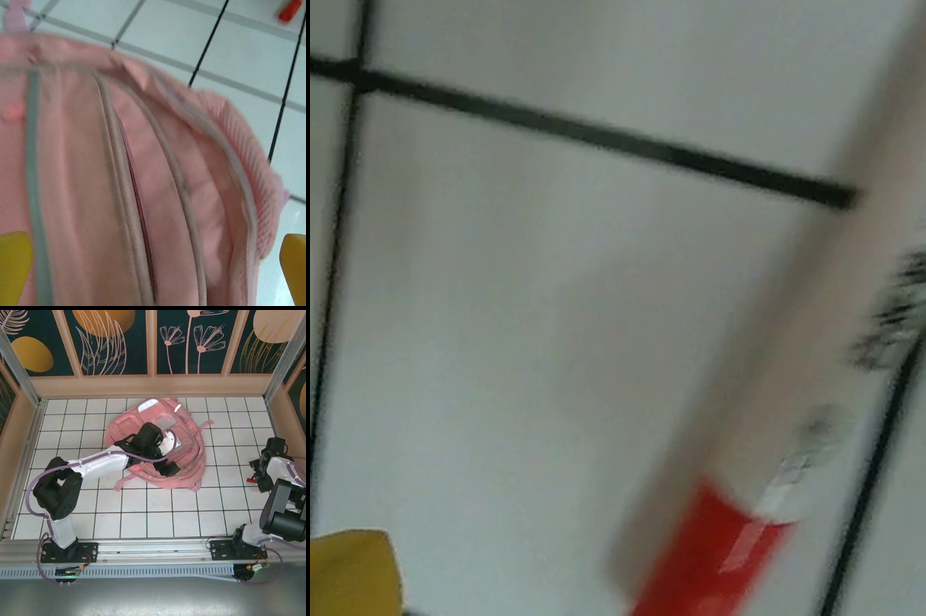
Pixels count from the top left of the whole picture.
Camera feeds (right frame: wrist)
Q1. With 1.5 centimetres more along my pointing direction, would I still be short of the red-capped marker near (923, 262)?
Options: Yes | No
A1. Yes

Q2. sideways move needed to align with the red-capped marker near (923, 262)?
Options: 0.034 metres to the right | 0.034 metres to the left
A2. 0.034 metres to the right

